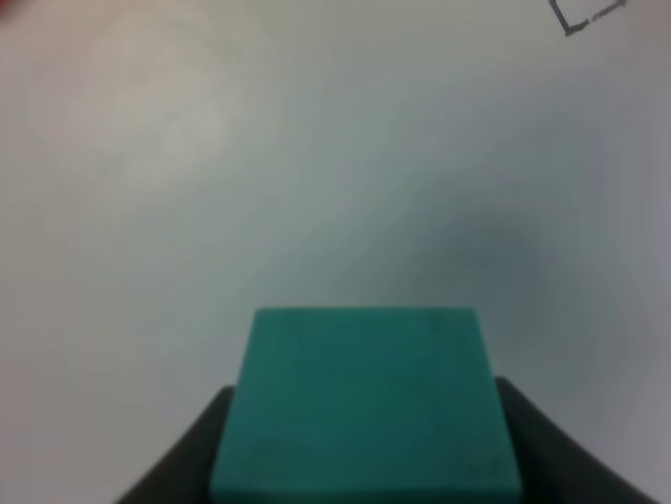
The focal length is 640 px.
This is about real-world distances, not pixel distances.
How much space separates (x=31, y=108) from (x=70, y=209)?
0.149 feet

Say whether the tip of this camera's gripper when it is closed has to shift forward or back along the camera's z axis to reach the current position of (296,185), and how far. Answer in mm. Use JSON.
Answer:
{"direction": "forward", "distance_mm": 168}

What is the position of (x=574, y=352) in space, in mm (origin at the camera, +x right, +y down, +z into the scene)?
(113, 48, 309)

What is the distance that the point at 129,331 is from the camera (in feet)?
0.973

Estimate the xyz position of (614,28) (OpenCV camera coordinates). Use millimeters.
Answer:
(121, -98, 283)

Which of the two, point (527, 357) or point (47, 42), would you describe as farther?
point (527, 357)

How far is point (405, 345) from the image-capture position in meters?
0.113

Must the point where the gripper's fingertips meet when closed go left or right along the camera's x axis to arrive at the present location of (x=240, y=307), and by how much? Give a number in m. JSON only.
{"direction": "left", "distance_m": 0.048}

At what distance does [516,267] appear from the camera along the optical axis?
0.300 metres

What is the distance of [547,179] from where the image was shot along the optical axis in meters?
0.293

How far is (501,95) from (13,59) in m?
0.211

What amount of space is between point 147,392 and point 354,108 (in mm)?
163

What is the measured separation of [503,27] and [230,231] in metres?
0.150

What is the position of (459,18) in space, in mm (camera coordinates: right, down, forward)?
(53, -102, 279)

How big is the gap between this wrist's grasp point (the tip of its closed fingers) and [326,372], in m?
0.016

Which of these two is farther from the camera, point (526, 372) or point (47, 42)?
point (526, 372)

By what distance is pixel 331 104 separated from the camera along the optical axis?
0.927ft

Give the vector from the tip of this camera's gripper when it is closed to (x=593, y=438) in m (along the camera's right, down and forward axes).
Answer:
(0.040, 0.001, -0.013)

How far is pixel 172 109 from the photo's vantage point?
0.280 m

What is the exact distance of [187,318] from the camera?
0.973 feet

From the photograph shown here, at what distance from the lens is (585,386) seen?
11.0 centimetres

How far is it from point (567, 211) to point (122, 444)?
9.69 inches

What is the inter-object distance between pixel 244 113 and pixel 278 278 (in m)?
0.076

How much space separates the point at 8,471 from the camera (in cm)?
30.6
